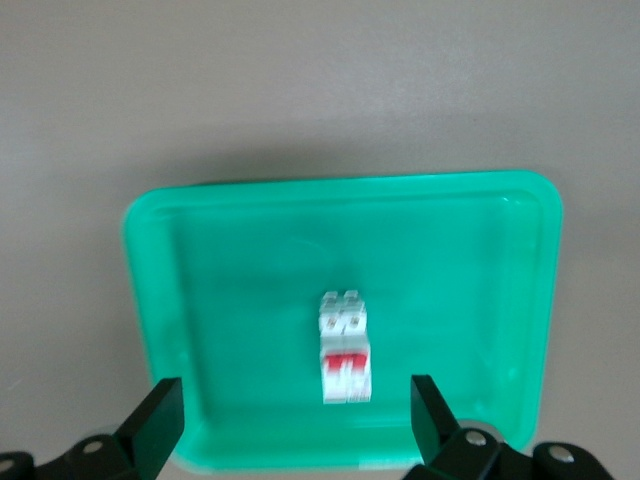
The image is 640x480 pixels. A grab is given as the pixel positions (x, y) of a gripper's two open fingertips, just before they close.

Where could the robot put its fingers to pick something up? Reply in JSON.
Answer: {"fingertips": [[308, 347], [379, 344]]}

